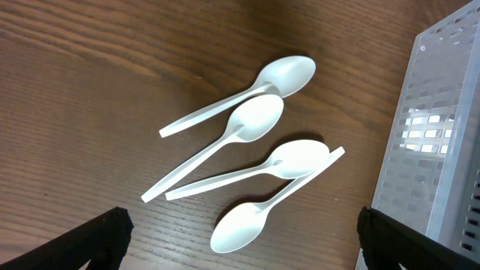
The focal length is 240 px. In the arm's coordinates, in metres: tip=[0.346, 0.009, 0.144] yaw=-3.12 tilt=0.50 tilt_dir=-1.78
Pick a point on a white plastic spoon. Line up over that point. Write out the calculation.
White plastic spoon: at (238, 228)
Going straight down, the gripper lands at: (221, 172)
Offset right in the picture ≈ 0.018 m
Offset up in the picture ≈ -0.054 m
Picture right, in the arm's axes = (cos(yaw), sin(yaw)) = (cos(-3.12), sin(-3.12)) = (-1.000, -0.022)
Picture up, in the arm's axes = (-sin(yaw), cos(yaw)) = (0.022, -1.000)
Move = offset right × picture right + offset up × picture up = 0.018 × (-1.000, -0.022) + (-0.054) × (0.022, -1.000) = (-0.019, 0.054) m
New position = tip + move = (0.346, 0.009) + (-0.019, 0.054) = (0.327, 0.063) m
Length of the move = √((-0.019)² + 0.054²) = 0.057 m
Lined up already (within 0.02 m)? 0.057 ≥ 0.02, so no
